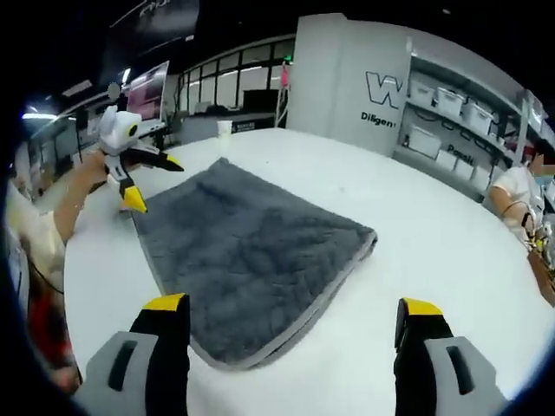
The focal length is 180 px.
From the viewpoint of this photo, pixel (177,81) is 403 cm away.
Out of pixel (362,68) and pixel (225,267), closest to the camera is pixel (225,267).
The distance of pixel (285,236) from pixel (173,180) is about 35 cm.
